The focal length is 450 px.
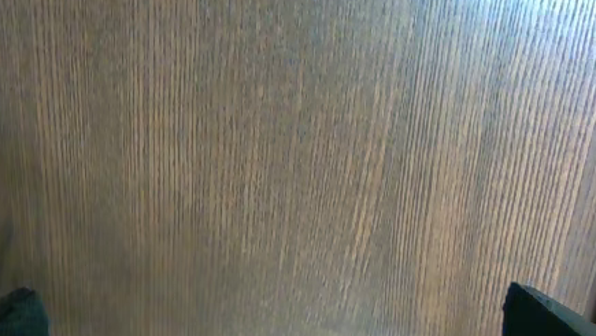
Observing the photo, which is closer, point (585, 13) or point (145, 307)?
point (585, 13)

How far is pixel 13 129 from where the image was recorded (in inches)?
8.43

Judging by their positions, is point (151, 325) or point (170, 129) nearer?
point (170, 129)

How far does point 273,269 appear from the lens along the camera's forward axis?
0.784 ft

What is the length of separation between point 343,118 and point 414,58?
0.139 ft

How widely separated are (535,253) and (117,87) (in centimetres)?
22.6

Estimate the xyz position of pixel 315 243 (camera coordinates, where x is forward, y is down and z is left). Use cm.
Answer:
(23.5, 3.9, -0.9)

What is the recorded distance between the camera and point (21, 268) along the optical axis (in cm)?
23.7

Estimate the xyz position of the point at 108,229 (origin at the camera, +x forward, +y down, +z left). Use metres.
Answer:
(0.231, 0.033, 0.101)

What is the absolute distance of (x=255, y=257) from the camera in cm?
23.7

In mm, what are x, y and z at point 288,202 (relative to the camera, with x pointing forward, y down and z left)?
(228, 17, 5)

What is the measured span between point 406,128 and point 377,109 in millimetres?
17

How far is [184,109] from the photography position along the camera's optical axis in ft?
0.700

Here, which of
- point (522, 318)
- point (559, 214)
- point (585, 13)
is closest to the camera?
point (522, 318)

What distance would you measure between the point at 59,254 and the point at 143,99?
10.1cm

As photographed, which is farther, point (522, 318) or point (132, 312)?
point (132, 312)

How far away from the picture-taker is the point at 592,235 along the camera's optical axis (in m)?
0.236

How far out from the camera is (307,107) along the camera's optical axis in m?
0.214

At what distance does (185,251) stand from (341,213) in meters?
0.085

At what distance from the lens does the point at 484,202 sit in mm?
230

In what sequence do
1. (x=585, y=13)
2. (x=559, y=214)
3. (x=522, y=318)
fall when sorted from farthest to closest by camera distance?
(x=559, y=214) → (x=585, y=13) → (x=522, y=318)

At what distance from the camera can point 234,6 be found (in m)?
0.200

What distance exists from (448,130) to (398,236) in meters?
0.059
